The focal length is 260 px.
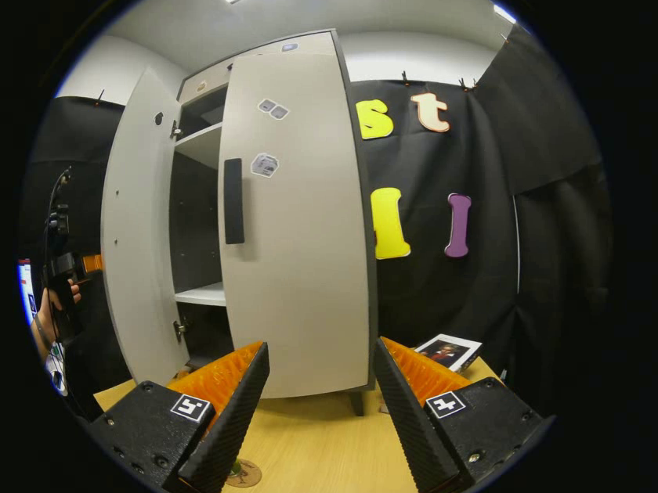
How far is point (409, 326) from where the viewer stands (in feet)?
2.975

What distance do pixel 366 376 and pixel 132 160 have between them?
28.75 inches

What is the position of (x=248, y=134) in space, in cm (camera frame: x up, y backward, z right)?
(21.8, -37.2, -13.5)

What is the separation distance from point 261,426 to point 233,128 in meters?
0.719

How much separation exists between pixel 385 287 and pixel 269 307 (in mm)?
582

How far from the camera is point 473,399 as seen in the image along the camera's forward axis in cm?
6.3

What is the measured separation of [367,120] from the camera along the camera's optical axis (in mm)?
869

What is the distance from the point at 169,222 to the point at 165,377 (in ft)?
1.577

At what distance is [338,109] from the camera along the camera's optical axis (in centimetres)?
37.4

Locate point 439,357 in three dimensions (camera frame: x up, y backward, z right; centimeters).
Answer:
(-31.0, -52.0, 27.8)

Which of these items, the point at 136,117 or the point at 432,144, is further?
the point at 432,144

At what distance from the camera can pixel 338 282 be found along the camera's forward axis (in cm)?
38.5

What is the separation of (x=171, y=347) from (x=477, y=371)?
2.864 ft

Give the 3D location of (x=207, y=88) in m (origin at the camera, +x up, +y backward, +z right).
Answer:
(0.494, -0.489, -0.324)

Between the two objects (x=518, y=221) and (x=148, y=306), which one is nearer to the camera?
(x=148, y=306)

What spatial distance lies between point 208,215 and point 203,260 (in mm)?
172

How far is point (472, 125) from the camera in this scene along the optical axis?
90.9cm

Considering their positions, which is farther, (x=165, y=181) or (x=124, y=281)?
(x=165, y=181)

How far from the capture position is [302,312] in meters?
0.386

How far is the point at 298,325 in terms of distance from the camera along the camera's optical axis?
0.387 metres

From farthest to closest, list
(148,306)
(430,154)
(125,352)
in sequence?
(430,154)
(148,306)
(125,352)

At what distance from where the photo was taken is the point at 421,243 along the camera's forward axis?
886 millimetres

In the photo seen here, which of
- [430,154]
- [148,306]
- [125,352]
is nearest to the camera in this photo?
[125,352]
